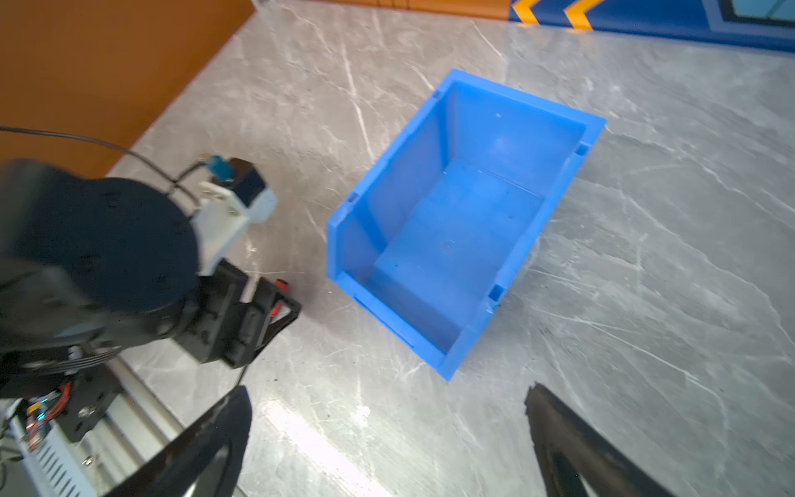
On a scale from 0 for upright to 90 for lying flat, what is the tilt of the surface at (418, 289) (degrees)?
90

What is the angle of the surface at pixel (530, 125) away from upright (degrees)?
4

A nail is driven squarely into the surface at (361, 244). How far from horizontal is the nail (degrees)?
1

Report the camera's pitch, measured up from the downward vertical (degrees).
25

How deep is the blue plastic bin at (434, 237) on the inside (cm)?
10.8

